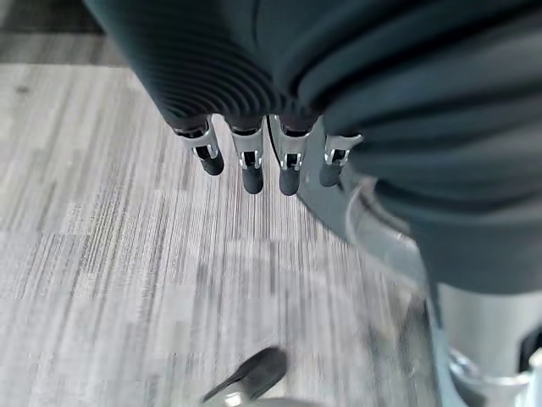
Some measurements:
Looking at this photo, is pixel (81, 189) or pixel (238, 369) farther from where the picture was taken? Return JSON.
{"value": "pixel (81, 189)"}
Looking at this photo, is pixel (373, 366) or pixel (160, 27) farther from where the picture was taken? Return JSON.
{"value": "pixel (373, 366)"}
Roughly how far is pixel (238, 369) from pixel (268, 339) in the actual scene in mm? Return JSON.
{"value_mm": 82}
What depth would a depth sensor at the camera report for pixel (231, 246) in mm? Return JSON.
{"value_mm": 631}
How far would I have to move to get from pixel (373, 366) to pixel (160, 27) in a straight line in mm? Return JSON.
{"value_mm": 667}
